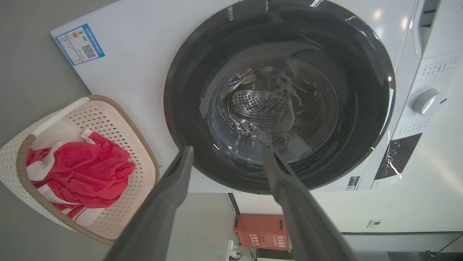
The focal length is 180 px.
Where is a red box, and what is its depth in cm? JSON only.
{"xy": [262, 231], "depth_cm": 142.1}
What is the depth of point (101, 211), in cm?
42.0
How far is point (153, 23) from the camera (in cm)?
32.4
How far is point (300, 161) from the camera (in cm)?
45.8
